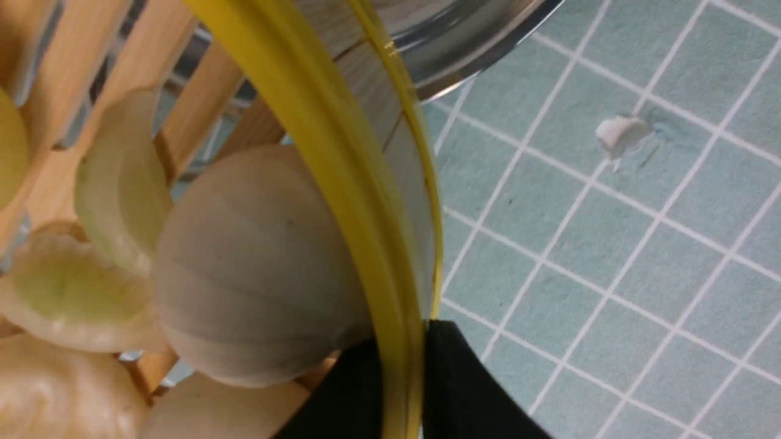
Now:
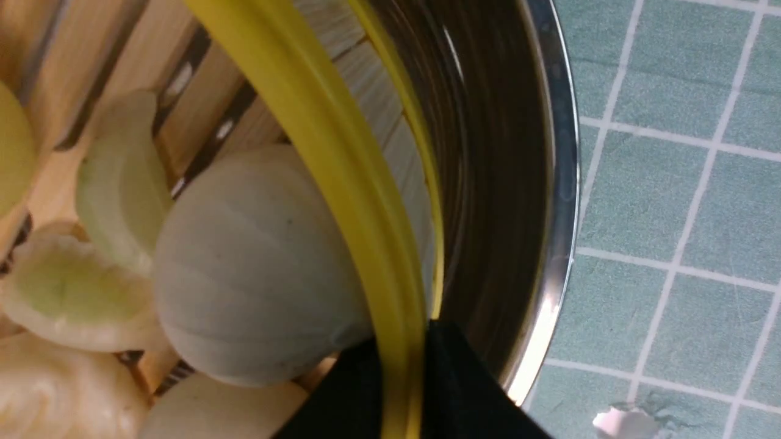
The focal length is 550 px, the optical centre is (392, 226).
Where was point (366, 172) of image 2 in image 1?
moved
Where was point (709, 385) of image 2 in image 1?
[691, 104]
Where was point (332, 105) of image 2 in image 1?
moved
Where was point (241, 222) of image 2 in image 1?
moved
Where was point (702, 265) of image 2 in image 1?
out of view
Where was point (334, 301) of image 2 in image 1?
moved
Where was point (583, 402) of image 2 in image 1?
[585, 103]
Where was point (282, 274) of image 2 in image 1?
moved
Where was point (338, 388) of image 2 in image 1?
on the gripper
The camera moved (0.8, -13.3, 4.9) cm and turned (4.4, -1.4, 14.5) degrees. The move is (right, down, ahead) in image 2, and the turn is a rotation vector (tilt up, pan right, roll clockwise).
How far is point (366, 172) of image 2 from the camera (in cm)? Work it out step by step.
In image 1: it moved, so can't triangulate
Depth ≈ 7.7 cm
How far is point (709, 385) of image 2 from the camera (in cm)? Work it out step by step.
In image 1: (691, 104)
Lens distortion: small
With the camera's turn undone = (691, 104) rotated by (-4.4, 1.4, -14.5) degrees = (668, 74)
Parallax in y = 74 - 385 = -311 px
Pixels from centre = 74 - 226 = -152 px
Depth = (focal length × move down - pixels from centre × move ahead) / parallax = (550 × (-13.3) - (-152) × 4.9) / (-311) = (-7315 - (-744.8)) / (-311) = -6570.2 / (-311) = 21.1 cm
